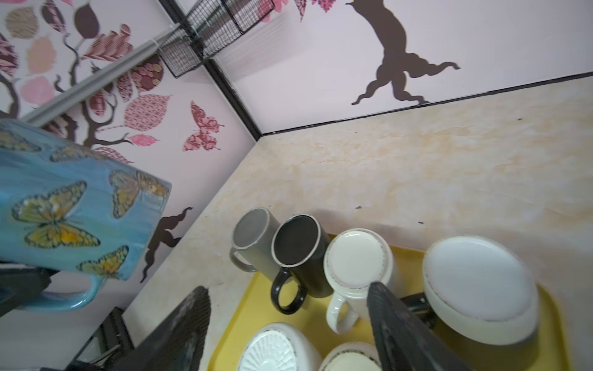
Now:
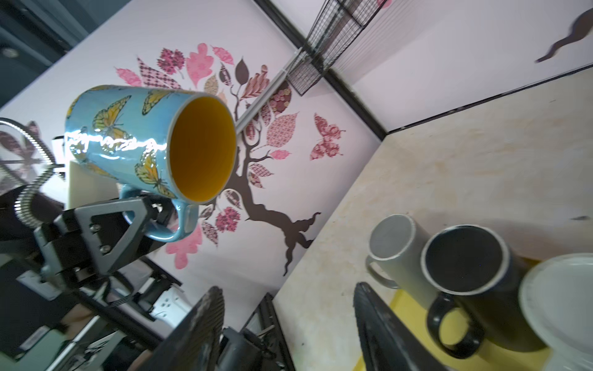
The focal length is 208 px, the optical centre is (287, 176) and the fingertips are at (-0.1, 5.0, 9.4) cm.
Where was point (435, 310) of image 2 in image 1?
[277, 282]
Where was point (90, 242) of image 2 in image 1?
out of view
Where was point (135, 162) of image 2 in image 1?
out of view
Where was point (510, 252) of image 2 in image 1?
[321, 232]
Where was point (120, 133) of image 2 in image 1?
out of view
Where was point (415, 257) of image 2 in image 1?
[268, 242]
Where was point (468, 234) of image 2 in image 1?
[302, 221]
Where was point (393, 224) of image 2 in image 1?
[252, 217]
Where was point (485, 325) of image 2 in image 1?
[307, 285]
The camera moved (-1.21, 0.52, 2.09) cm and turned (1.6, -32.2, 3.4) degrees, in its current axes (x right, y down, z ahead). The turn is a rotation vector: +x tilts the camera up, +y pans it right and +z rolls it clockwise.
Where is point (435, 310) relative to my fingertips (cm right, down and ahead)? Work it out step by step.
Match in image 1: (277, 282)
Lens distortion: small, but non-square pixels can throw off triangulation
Depth by eye: about 21.8 cm
Right of the camera: about 15.6 cm
Down from the camera: about 13.2 cm
Offset = (right, down, depth) - fingertips = (15.6, 13.2, 21.8) - (-0.1, 5.0, 9.4) = (15.7, 8.2, 12.4) cm
Is that point where the fingertips would close? no
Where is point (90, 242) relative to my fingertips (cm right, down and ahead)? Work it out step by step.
Match in image 1: out of view, so can't triangulate
Depth by eye: about 19.5 cm
Right of the camera: about -18.6 cm
Down from the camera: about 5.9 cm
Offset = (right, down, depth) - fingertips = (-18.6, 5.9, 19.5) - (-0.1, 5.0, 9.4) = (-18.5, 0.9, 10.1) cm
Is that point where the fingertips would close? no
